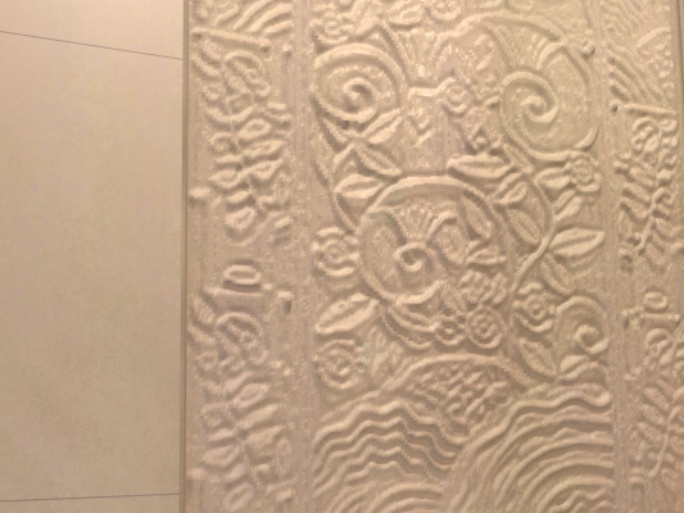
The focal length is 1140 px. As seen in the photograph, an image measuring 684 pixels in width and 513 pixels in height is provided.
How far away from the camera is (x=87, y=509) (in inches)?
60.8

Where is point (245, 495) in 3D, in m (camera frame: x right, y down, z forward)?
(-0.14, 0.36, 1.69)

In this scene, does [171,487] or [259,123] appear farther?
[259,123]

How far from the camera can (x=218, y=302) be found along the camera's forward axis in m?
1.71

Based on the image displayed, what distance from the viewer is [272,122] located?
5.89ft

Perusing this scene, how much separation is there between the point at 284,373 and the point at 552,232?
1.96 ft

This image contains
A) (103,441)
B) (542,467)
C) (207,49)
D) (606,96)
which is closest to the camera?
(103,441)

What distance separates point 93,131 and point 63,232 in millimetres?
155

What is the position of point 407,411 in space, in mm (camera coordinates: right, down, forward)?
(106, 250, 1844)

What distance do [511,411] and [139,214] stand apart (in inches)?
29.0

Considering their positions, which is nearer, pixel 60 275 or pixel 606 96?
pixel 60 275

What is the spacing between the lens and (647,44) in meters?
2.23

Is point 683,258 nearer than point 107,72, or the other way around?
point 107,72

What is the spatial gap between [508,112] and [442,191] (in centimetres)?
22

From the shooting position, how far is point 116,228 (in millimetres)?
1617

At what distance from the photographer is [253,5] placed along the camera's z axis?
1808mm

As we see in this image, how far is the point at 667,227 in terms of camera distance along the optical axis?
2.19 meters

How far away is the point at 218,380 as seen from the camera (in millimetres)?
1693

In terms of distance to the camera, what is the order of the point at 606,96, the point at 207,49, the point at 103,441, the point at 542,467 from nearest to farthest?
1. the point at 103,441
2. the point at 207,49
3. the point at 542,467
4. the point at 606,96

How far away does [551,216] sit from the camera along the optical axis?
2.05 metres

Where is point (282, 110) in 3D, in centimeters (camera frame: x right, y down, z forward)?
(-9, -23, 181)

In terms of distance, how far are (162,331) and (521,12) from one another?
0.92m

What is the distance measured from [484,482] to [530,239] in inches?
17.2
